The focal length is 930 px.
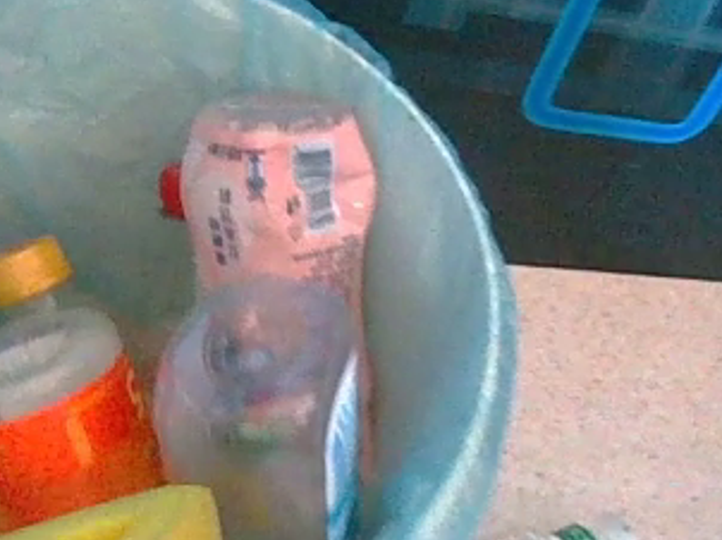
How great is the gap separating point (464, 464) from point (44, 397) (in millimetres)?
132

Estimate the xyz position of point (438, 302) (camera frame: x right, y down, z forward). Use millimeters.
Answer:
(27, 11, 322)

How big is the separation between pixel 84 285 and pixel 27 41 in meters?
0.137

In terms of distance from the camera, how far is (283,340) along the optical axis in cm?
26.4

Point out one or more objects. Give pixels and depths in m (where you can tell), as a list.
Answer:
- grey-clear bottle [271, 419]
- pink bottle [280, 189]: 0.324 m
- orange bottle [41, 419]: 0.292 m

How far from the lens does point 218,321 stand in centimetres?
26.8

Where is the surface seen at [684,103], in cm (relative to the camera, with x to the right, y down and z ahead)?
(20.8, -10.6, 57.4)

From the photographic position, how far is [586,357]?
2.176 ft

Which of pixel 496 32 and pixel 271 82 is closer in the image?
pixel 271 82

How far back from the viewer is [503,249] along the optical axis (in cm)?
68.7

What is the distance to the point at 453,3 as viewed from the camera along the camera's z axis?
0.503m

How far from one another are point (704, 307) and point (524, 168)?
21.4 cm

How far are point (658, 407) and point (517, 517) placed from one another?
0.145 m

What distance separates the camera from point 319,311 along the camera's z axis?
0.273 meters

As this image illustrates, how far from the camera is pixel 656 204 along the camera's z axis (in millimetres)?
654

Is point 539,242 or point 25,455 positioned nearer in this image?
point 25,455

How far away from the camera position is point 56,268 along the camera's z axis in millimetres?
367

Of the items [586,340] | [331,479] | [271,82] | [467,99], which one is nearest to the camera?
[331,479]
